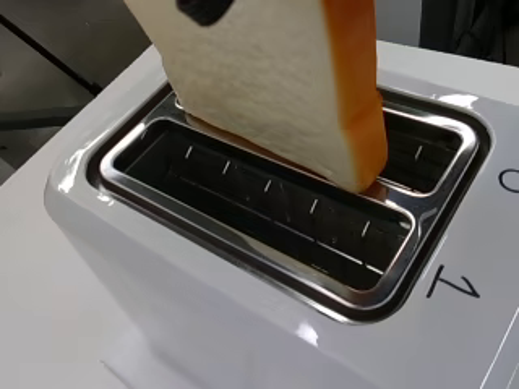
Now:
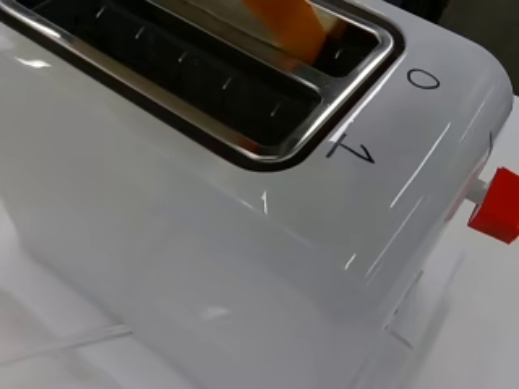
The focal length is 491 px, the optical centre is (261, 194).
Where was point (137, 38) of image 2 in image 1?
[224, 173]
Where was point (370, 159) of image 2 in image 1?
[475, 293]
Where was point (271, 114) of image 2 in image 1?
[361, 233]
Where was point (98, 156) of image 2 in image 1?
[207, 309]
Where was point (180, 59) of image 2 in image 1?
[266, 188]
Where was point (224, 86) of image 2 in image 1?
[312, 210]
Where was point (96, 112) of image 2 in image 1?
[199, 278]
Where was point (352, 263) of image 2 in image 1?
out of view
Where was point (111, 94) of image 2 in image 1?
[209, 256]
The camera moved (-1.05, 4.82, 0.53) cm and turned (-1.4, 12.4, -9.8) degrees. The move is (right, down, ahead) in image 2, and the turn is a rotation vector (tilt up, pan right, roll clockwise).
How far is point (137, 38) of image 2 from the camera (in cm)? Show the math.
In image 1: (224, 173)
Lens distortion: small
Corrected for the turn = (224, 173) rotated by (1.4, -12.4, 9.8) degrees = (119, 144)
Shift in y = 144 - 38 = 106 px
Pixels from centre = 144 - 194 = -50 px
Depth = (focal length * move down - pixels from centre * move ahead) / shift = (491 * 4.82 - (-50) * 0.53) / 106 = (2366.62 - (-26.5)) / 106 = 2393.12 / 106 = 22.6 cm
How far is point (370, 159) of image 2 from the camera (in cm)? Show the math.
In image 1: (475, 293)
Lens distortion: small
Corrected for the turn = (475, 293) rotated by (1.4, -12.4, 9.8) degrees = (340, 299)
Shift in y = 299 - 159 = 140 px
Pixels from centre = 299 - 194 = 105 px
Depth = (focal length * move down - pixels from centre * move ahead) / shift = (491 * 4.82 - 105 * 0.53) / 140 = (2366.62 - 55.65) / 140 = 2310.97 / 140 = 16.5 cm
